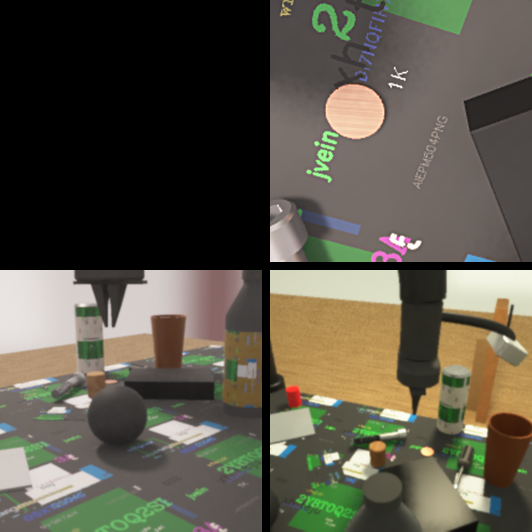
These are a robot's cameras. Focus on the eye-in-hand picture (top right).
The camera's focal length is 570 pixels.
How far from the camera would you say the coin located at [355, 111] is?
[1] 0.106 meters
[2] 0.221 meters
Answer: 2
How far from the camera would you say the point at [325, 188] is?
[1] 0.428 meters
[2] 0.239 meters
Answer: 2
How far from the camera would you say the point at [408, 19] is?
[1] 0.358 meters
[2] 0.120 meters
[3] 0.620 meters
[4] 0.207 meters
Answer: 4
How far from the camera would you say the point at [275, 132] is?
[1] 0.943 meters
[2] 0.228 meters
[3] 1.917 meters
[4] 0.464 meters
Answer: 2
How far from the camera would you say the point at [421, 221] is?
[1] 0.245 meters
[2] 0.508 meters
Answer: 1
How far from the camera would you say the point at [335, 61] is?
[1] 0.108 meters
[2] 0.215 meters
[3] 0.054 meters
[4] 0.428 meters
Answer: 2
